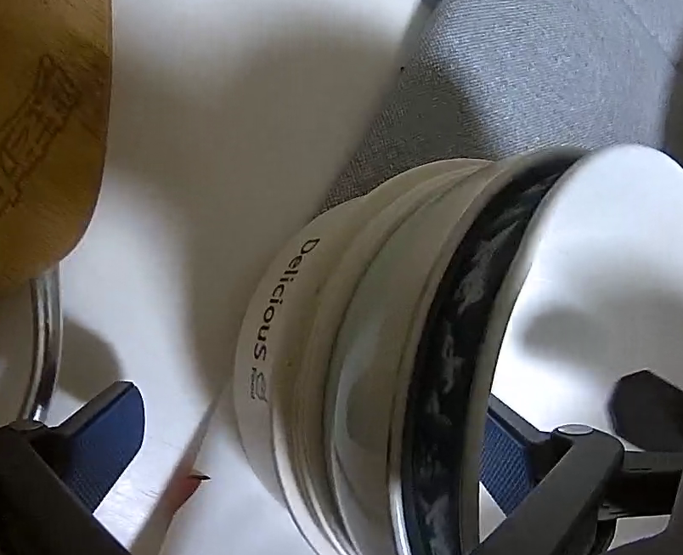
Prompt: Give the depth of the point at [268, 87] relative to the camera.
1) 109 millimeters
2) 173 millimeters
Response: 2)

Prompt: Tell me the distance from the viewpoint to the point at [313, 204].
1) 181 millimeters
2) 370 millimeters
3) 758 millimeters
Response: 1)

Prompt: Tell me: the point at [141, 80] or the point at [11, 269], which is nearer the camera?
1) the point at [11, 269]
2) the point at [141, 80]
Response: 1)

